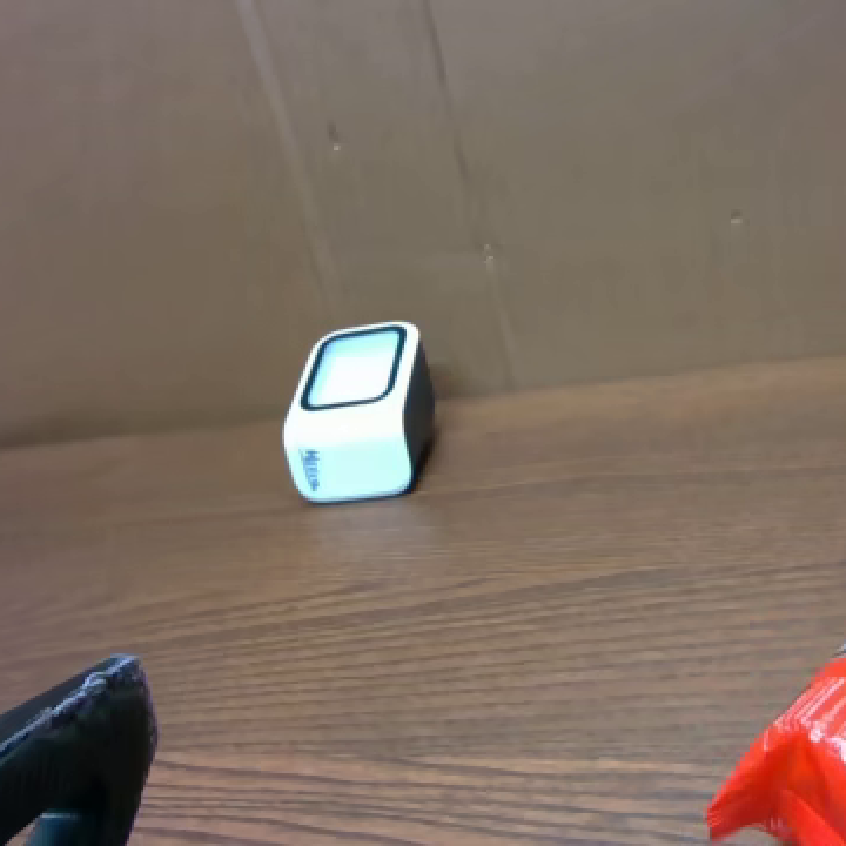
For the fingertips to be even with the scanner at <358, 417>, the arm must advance 0.40 m.
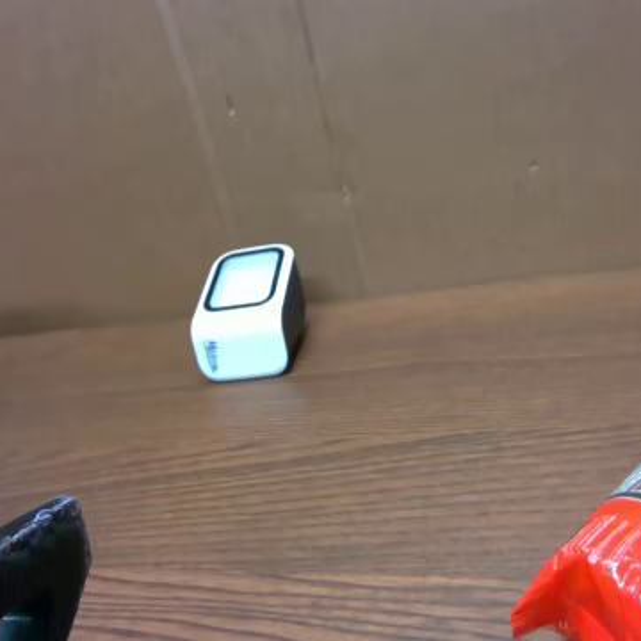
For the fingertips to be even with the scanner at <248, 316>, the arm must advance 0.40 m.
